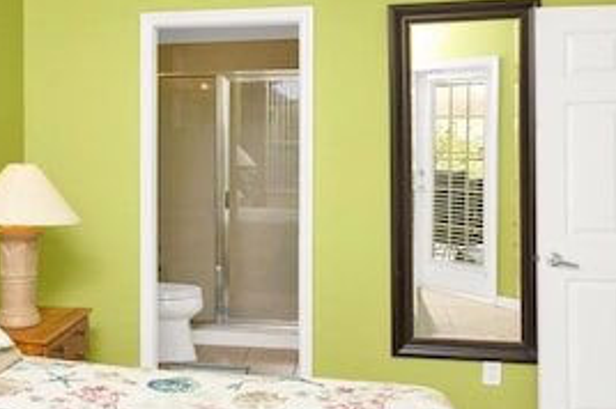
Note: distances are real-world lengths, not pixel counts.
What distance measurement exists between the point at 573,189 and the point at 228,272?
2859mm

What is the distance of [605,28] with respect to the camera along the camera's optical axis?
330cm

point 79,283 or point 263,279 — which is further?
point 263,279

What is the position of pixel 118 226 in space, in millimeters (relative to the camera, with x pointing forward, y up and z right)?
(3801, -109, -986)

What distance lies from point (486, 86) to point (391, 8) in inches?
23.0

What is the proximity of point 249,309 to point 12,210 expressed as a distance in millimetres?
2812

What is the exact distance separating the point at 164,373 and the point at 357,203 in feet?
4.48

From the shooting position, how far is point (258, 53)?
5480mm

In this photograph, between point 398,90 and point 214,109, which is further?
point 214,109

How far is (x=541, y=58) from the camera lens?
334 centimetres

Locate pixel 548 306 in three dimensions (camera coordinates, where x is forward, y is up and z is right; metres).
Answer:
(3.46, -0.43, 1.04)

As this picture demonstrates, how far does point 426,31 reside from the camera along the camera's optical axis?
360cm

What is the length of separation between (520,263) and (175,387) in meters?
1.83

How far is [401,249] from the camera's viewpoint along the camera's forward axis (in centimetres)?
364

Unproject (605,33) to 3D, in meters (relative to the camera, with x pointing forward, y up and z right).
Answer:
(3.31, 0.75, 1.27)

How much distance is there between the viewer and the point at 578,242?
134 inches

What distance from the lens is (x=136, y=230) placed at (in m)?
3.80

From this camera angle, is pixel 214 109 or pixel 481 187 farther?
pixel 214 109

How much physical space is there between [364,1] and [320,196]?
0.97m

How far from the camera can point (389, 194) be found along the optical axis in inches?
143

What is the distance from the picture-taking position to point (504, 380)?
3.69 m
